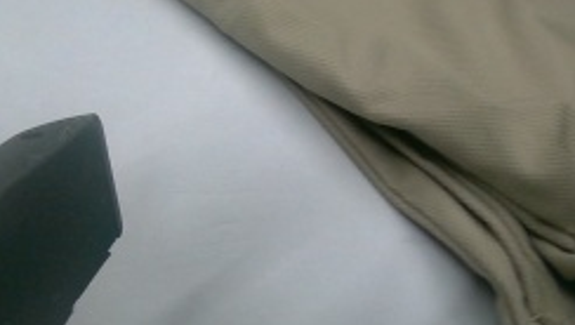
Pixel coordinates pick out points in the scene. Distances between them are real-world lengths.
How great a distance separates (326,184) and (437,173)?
0.03 m

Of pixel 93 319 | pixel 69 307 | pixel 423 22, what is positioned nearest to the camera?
pixel 69 307

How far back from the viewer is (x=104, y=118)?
13.9cm

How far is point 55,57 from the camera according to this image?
5.84 inches

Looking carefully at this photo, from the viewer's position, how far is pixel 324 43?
0.15 meters

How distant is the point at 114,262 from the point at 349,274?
0.178ft

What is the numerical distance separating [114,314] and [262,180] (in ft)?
0.15

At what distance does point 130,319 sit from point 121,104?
0.190 ft

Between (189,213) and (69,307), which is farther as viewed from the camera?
(189,213)

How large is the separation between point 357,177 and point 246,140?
0.105 ft

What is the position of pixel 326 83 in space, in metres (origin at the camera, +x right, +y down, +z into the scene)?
(0.011, -0.022, 0.144)

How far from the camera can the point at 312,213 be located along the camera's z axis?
13.2 centimetres

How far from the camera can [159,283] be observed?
0.386 feet

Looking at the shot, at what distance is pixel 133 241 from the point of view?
4.82 inches

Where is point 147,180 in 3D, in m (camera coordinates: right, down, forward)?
(-0.034, 0.004, 0.131)

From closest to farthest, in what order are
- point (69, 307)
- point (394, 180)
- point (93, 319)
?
point (69, 307), point (93, 319), point (394, 180)

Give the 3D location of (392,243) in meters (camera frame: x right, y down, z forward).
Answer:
(0.027, 0.021, 0.130)

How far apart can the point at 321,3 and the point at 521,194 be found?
0.09 m

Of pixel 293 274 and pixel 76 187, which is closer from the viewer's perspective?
pixel 76 187

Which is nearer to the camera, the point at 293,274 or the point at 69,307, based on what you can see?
the point at 69,307

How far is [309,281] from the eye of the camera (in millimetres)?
122

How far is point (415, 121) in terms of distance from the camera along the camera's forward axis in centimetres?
13.1

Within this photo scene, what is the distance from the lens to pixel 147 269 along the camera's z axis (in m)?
0.12
